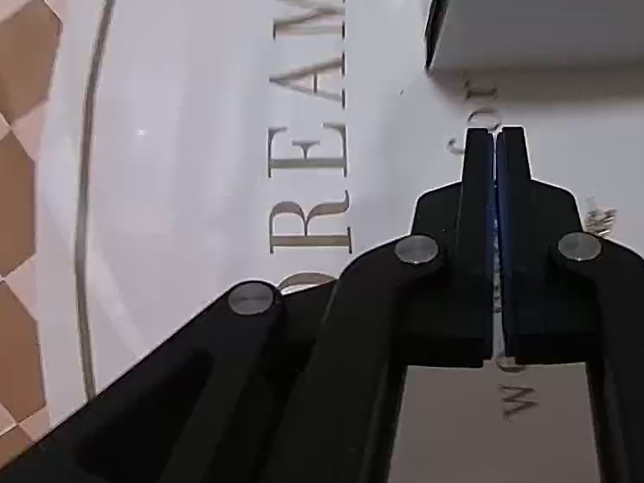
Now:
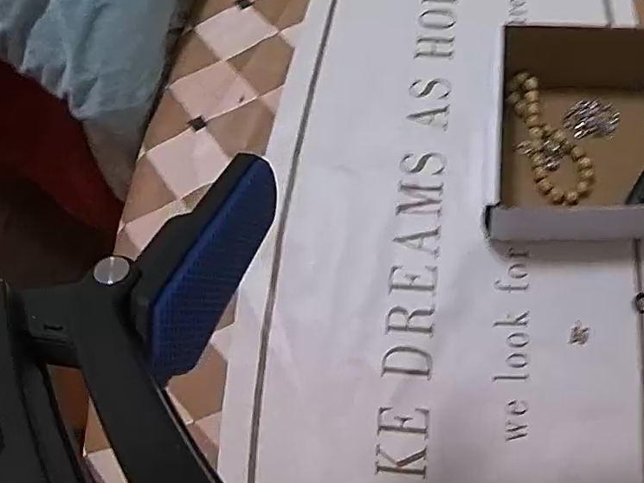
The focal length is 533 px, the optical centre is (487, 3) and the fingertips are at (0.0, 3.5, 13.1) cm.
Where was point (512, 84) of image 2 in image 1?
out of view
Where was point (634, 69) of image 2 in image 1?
out of view
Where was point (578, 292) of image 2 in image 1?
[583, 146]
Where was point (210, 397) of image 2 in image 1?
[23, 377]
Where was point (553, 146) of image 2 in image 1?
out of view
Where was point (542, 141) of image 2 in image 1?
out of view
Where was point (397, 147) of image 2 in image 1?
out of view
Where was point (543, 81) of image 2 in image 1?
out of view
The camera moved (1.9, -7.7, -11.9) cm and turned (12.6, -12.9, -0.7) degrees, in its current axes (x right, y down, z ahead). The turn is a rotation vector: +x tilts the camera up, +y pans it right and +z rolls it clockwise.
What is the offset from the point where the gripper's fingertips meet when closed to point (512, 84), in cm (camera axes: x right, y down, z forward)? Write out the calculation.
Match in image 1: out of view, so can't triangulate
Depth ~ 35.4 cm
Right of the camera = (x - centre x) * depth / focal length = (512 - 487) * 35.4 / 533 = 1.7 cm
Down from the camera = (y - centre y) * depth / focal length = (84 - 3) * 35.4 / 533 = 5.4 cm
From the fingertips = (right, down, depth) - fingertips = (1.7, 5.4, 35.4) - (0.0, 3.5, 13.1) = (1.7, 1.9, 22.3) cm
Between the fingers? no
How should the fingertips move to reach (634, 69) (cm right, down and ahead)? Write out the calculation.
Match in image 1: out of view, so can't triangulate
Depth ~ 35.3 cm
Right of the camera ~ 10.1 cm
Down from the camera ~ 4.5 cm
From the fingertips = (right, down, depth) - fingertips = (10.1, 4.5, 35.3) - (0.0, 3.5, 13.1) = (10.1, 1.0, 22.2) cm
Between the fingers? no
